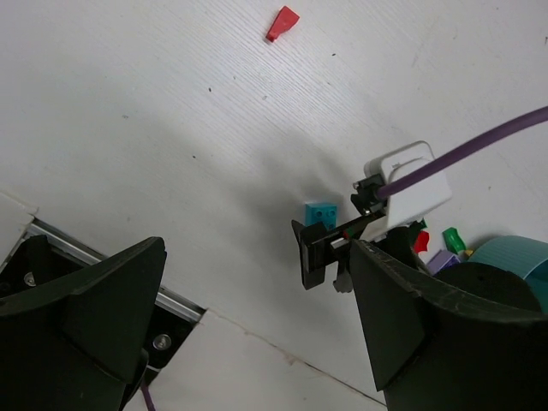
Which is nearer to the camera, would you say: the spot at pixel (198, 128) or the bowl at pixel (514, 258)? the spot at pixel (198, 128)
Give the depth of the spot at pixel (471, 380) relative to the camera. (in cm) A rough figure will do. The spot at pixel (471, 380) sits about 6 cm away.
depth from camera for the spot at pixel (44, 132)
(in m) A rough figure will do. 0.32 m, roughly.
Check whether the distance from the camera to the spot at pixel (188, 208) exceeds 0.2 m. yes
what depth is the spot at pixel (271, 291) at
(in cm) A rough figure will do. I'd estimate 42 cm.
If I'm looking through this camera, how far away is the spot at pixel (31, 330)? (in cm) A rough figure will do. It's about 7 cm away.
